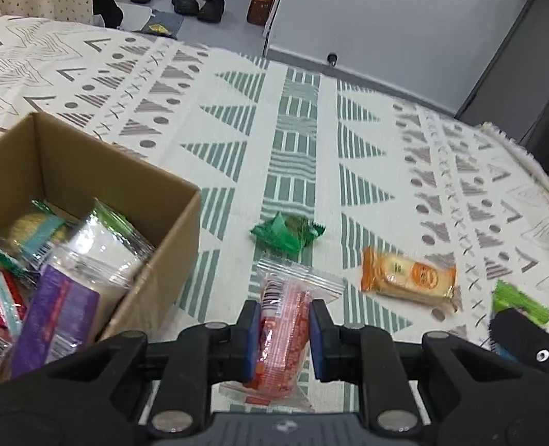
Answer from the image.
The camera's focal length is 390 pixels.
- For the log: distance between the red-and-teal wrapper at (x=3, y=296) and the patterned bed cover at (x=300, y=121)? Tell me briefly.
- Straight-line distance, the red-and-teal wrapper at (x=3, y=296) to the patterned bed cover at (x=300, y=121): 39.6 centimeters.
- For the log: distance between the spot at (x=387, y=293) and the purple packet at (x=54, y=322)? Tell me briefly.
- Straight-line distance, the spot at (x=387, y=293) to the purple packet at (x=54, y=322): 27.6 centimeters.
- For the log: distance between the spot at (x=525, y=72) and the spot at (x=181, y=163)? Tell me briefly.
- Straight-line distance, the spot at (x=525, y=72) to the spot at (x=181, y=163): 139.3 centimeters.
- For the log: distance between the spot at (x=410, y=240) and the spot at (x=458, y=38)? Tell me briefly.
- Straight-line distance, the spot at (x=410, y=240) to the spot at (x=458, y=38): 136.3 centimeters.
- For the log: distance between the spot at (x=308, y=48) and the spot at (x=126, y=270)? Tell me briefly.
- Straight-line distance, the spot at (x=308, y=48) to the spot at (x=126, y=270): 149.7 centimeters.
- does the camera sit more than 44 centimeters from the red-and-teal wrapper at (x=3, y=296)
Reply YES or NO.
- NO
